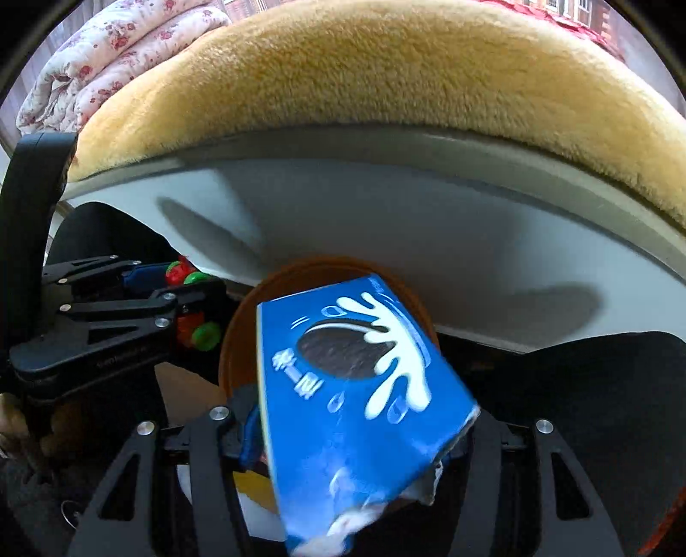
Q1. Estimate the distance from the camera to the blue cookie box seen at 356,386. Tell me briefly.
A1. It's about 6.9 cm away.

Q2. What's the depth of point 447,153 in this frame? Tell me briefly.
A2. The depth is 10.2 cm.

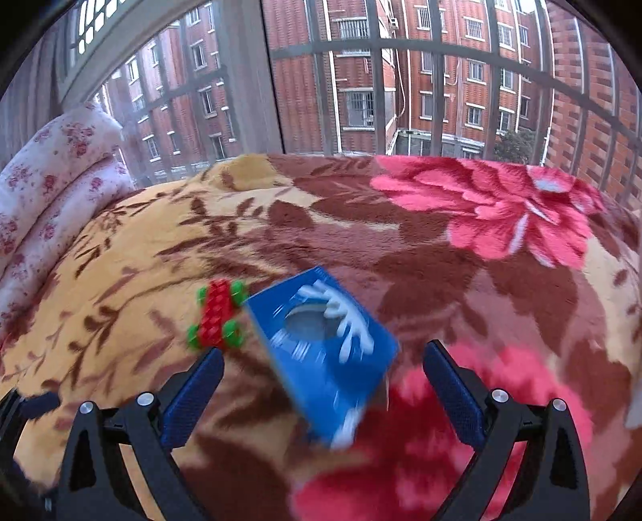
Q3. Estimate the distance from the camera to the floral blanket seen at 361,225. Tell me briefly.
A3. It's about 24.7 cm away.

Q4. What's the depth of point 425,162 in this frame? Tell me briefly.
A4. The depth is 30.6 cm.

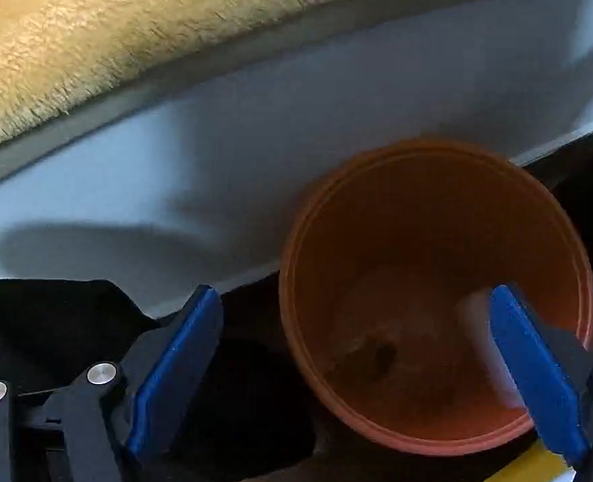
Q5. Estimate the distance from the camera to the orange bin seen at 490,179. Tell me briefly.
A5. It's about 32.0 cm away.

Q6. What's the depth of point 383,257 in this frame? Tell me briefly.
A6. The depth is 43.3 cm.

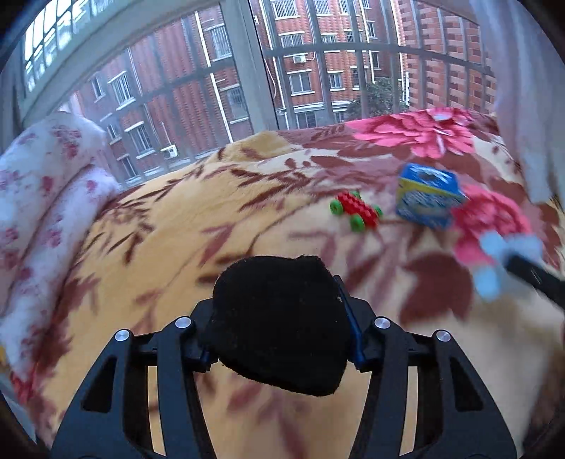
Q7. Estimate the distance from the camera to point 213,263. Tell me briefly.
A7. It's about 24.2 cm away.

Q8. What's the depth of the floral blanket seen at 198,219 in this frame? Tell me briefly.
A8. The depth is 31.5 cm.

